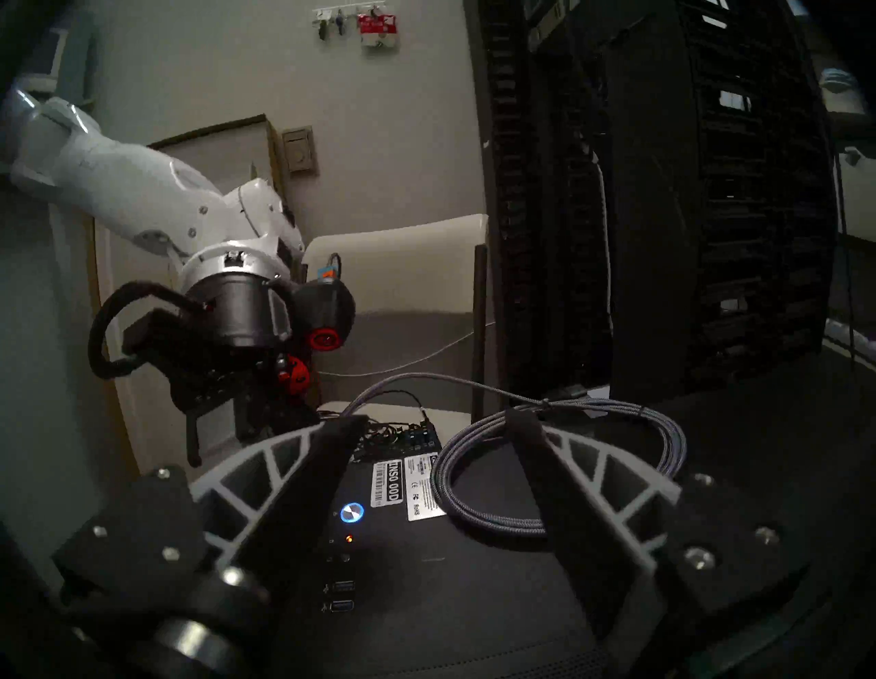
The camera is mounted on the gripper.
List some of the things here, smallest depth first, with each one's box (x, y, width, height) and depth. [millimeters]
grey braided cable: [342, 372, 345, 165]; 233 mm
black server rack: [467, 0, 370, 402]; 308 mm
white chair: [304, 215, 183, 195]; 772 mm
red packet: [358, 14, 39, 34]; 814 mm
beige wall switch: [282, 126, 33, 48]; 888 mm

